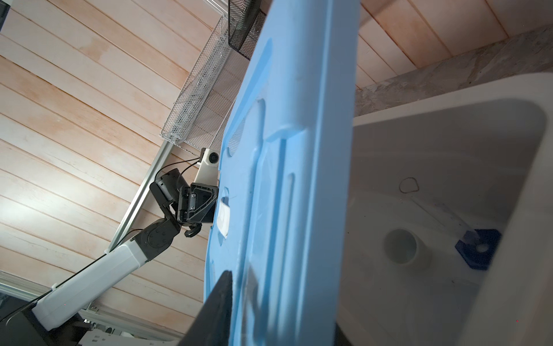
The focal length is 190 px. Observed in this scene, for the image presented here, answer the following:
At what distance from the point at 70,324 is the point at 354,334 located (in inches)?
21.70

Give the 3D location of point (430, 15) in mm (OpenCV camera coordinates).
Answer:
(277, -238, 317)

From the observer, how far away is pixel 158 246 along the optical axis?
0.40 m

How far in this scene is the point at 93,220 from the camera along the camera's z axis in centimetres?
63.5

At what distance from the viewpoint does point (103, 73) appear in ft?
1.90

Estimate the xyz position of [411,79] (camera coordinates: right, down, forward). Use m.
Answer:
(0.322, -0.183, 0.417)

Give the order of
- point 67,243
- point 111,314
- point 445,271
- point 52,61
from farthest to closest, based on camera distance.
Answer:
point 111,314, point 67,243, point 52,61, point 445,271

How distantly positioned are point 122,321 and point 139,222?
328mm

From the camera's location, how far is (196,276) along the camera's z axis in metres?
0.73

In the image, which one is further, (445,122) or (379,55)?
(379,55)

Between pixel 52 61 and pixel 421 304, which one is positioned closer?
pixel 421 304

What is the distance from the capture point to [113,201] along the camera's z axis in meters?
0.64

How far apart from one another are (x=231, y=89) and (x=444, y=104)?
59.5cm

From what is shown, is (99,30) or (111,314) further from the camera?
(111,314)

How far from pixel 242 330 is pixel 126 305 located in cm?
88.3

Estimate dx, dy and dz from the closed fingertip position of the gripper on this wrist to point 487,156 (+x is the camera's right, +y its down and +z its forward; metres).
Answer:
(0.159, -0.059, 0.041)

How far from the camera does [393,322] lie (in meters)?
0.24

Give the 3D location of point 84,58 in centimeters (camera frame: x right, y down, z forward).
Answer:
(-52.2, -30.5, 56.4)

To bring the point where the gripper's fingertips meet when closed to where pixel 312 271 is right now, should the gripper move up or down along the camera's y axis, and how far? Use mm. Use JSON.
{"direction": "up", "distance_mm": 25}

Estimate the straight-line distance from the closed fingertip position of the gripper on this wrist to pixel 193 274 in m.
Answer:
0.75

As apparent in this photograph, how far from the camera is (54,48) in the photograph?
54.8 cm

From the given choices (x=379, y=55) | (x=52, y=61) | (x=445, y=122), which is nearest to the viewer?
(x=445, y=122)

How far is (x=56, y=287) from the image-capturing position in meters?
0.35

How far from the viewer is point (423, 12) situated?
32.0 cm

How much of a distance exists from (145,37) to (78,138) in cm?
35.8

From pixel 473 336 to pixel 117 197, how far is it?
796 mm

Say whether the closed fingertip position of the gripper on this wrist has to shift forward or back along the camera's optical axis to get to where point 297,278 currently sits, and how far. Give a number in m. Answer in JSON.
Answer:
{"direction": "back", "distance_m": 0.043}
